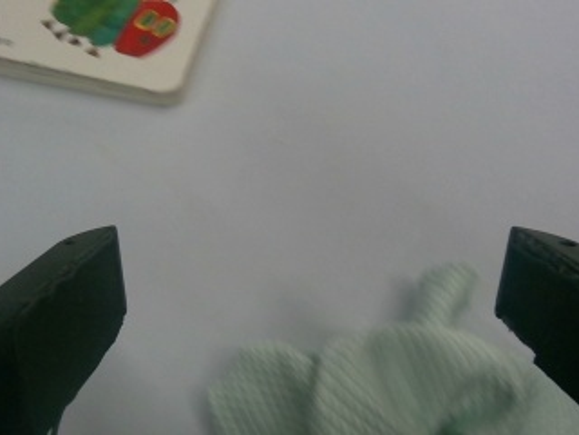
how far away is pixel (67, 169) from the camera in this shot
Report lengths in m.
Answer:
Estimated at 0.176 m.
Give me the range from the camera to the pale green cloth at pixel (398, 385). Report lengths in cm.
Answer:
Maybe 12.8 cm.
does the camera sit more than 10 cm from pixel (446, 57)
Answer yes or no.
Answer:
yes
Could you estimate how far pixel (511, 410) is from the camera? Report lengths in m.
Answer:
Close to 0.127 m.
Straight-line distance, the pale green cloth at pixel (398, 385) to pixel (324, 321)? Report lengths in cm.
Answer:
Approximately 4.1 cm.
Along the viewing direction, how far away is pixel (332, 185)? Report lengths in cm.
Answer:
Roughly 18.8 cm.
